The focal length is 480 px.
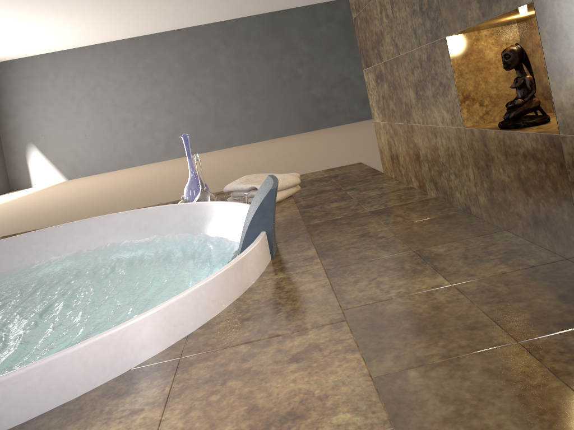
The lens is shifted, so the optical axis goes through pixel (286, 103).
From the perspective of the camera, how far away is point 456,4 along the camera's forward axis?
1718 millimetres

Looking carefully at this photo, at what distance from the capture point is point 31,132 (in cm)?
934

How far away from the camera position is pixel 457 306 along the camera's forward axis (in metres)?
1.20

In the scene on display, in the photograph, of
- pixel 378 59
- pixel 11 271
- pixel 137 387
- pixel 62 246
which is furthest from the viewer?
pixel 378 59

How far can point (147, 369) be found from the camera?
0.93m

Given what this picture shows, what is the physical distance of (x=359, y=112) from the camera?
32.0 feet

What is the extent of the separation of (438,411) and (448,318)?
335 mm

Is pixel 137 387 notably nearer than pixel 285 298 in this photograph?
Yes

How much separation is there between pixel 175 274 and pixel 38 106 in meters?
8.92

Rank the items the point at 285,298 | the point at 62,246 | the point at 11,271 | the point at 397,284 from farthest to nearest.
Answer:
the point at 62,246
the point at 11,271
the point at 397,284
the point at 285,298

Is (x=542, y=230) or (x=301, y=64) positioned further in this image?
(x=301, y=64)

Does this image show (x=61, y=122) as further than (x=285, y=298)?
Yes

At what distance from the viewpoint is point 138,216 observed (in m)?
2.39

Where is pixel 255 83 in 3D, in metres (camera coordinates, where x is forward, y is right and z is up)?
(9.63, -0.63, 0.41)

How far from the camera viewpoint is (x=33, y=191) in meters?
8.28

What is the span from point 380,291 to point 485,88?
912 millimetres

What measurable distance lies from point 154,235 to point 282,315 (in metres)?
1.39

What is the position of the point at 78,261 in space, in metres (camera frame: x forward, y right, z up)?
(2.11, -0.91, -0.69)

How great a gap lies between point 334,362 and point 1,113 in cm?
1015

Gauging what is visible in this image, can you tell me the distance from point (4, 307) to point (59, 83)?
337 inches

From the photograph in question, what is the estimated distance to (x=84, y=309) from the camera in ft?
4.77

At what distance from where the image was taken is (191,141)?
31.3 ft

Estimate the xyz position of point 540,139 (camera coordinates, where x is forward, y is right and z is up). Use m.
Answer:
(1.36, 0.71, -0.10)
